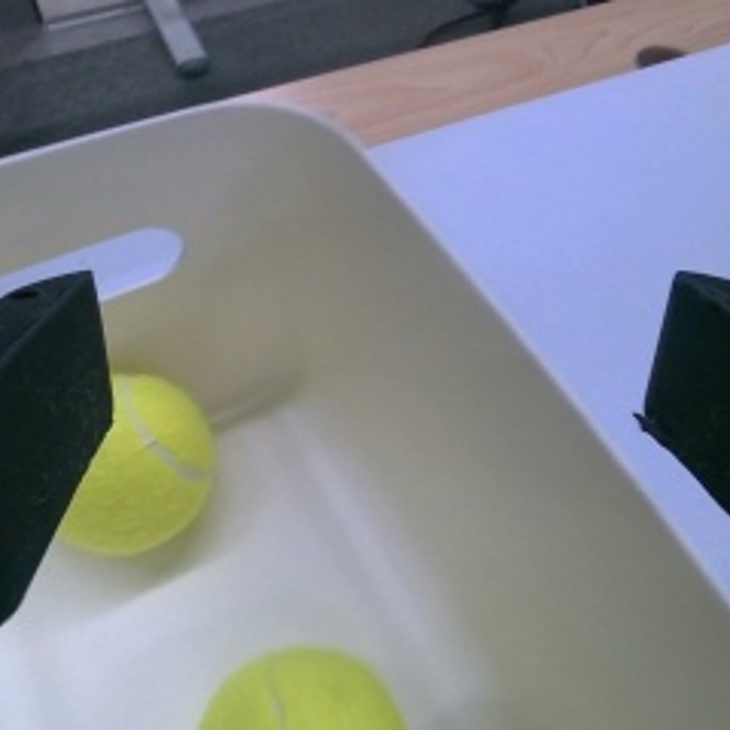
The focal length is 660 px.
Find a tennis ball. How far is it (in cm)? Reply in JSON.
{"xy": [147, 482], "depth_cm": 22.8}
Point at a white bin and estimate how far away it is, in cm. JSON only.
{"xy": [430, 536], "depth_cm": 24.9}
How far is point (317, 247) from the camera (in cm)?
22.4
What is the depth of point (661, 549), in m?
0.13
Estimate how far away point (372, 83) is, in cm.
46.3
